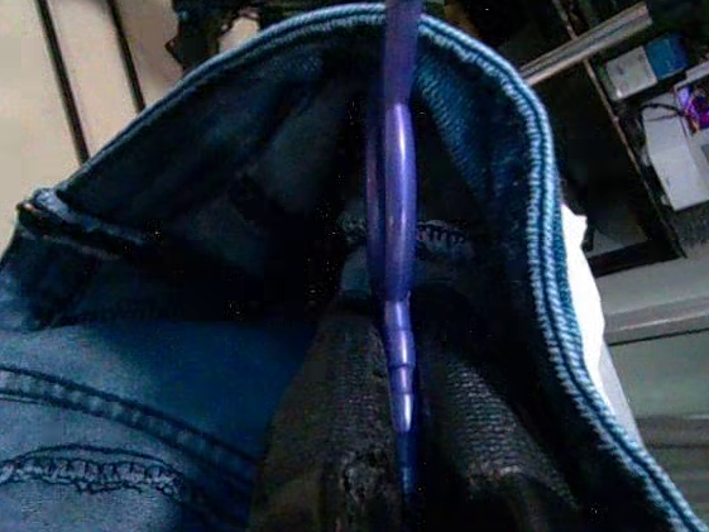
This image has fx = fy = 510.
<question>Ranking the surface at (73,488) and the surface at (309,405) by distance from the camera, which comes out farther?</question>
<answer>The surface at (73,488) sits farther back.</answer>
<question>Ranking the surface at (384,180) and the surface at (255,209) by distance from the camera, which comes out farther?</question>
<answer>The surface at (255,209) sits farther back.</answer>
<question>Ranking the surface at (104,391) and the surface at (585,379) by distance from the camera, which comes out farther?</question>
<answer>The surface at (104,391) sits farther back.</answer>
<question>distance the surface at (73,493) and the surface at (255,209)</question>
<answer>That's roughly 8.4 cm.</answer>
